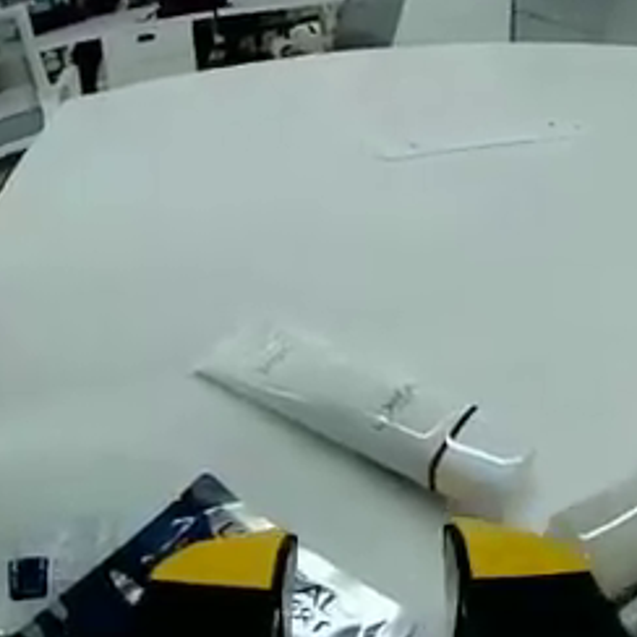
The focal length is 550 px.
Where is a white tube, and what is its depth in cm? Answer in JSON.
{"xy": [439, 445], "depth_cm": 22.6}
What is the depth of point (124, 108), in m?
0.82
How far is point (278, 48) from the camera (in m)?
2.61
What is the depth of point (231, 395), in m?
0.29
